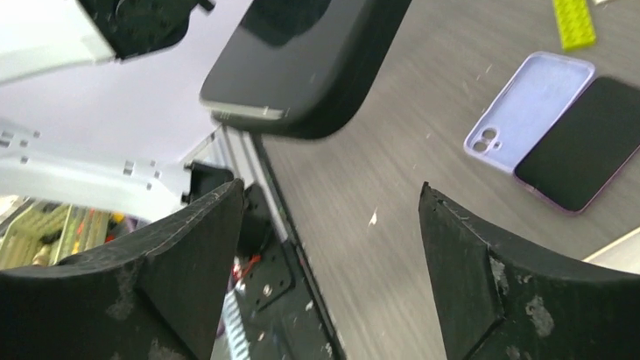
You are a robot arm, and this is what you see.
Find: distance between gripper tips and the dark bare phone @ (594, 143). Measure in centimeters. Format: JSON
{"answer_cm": 33.3}
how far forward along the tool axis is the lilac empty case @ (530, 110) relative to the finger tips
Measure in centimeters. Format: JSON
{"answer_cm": 22.4}
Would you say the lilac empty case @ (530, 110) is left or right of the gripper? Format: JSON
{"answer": "right"}
